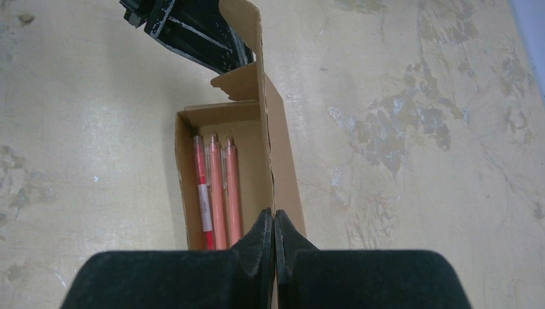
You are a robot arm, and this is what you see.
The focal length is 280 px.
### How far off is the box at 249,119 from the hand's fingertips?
roughly 181 mm

